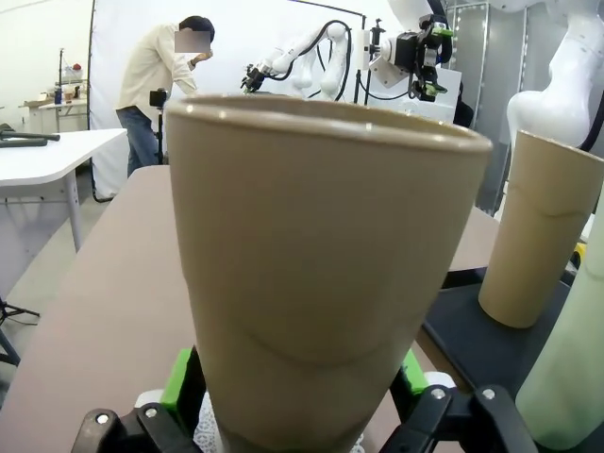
Along the camera's viewing axis, the spot at (436, 24) is 43.3 cm out.
A straight line from the spot at (217, 74) to the spot at (90, 134) would be 197.2 cm long.
The spot at (90, 134) lies at roughly 95.3 cm from the camera.
When the spot at (217, 74) and the spot at (556, 114) are compared by camera distance, the farther is the spot at (217, 74).
Depth-wise, of the spot at (209, 82) and the spot at (66, 138), the nearer is the spot at (66, 138).
The depth of the spot at (336, 14) is 278.2 cm.
Measured in 3D, the distance from the spot at (66, 138) to the spot at (436, 24) is 107.2 cm.
